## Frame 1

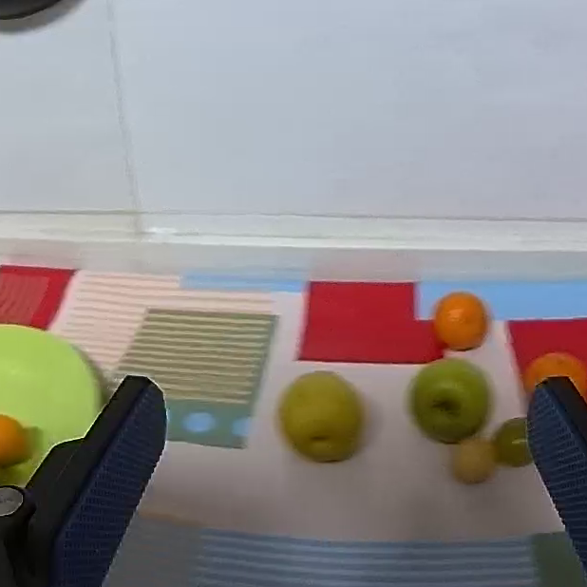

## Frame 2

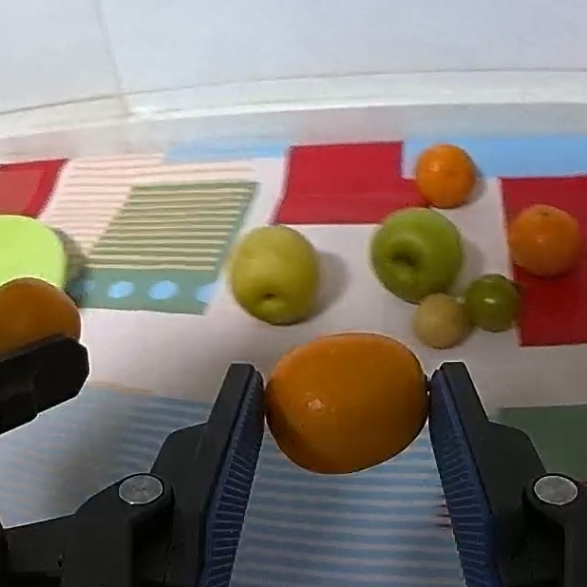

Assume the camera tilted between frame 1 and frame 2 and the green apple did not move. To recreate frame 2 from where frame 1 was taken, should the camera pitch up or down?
down
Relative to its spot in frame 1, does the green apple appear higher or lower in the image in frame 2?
higher
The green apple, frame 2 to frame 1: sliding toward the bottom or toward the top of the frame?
toward the bottom
